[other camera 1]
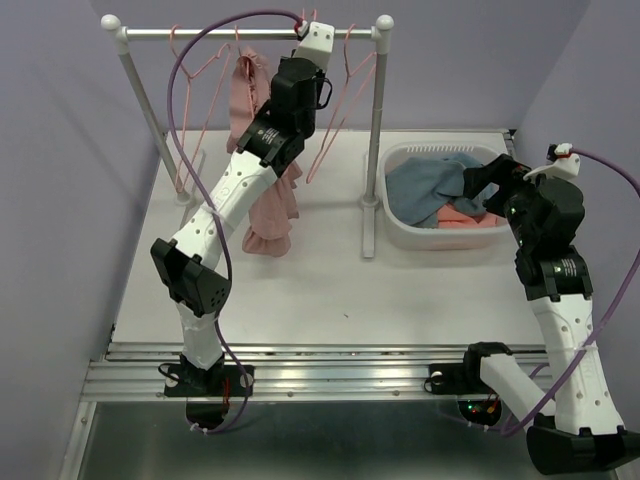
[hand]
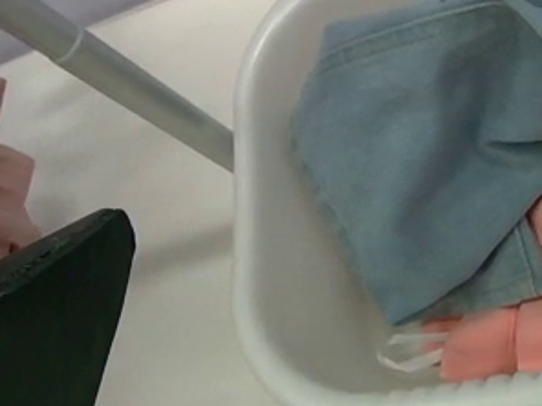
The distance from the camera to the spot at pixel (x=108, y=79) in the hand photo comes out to 0.39 meters.
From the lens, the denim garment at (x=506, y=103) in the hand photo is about 0.35 meters away.
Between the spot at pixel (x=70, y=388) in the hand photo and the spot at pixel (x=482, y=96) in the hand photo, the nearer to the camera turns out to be the spot at pixel (x=70, y=388) in the hand photo.
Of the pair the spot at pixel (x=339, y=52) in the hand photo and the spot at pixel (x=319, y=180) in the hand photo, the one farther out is the spot at pixel (x=319, y=180) in the hand photo.
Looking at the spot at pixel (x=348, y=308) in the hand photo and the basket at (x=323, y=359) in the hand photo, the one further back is the spot at pixel (x=348, y=308) in the hand photo.
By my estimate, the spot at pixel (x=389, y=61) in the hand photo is 0.36 meters from the camera.
